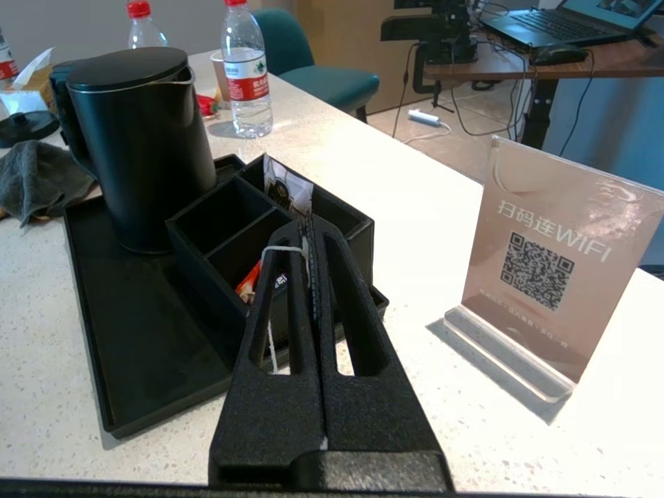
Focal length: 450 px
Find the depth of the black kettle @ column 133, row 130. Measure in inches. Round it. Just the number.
17
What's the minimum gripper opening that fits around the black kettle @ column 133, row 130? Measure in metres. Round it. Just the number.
0.15
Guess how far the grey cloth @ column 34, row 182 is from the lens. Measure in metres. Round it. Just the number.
0.62
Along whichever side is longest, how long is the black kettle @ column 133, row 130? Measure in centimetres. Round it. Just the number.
21
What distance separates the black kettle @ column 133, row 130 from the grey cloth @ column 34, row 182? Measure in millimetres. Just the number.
280
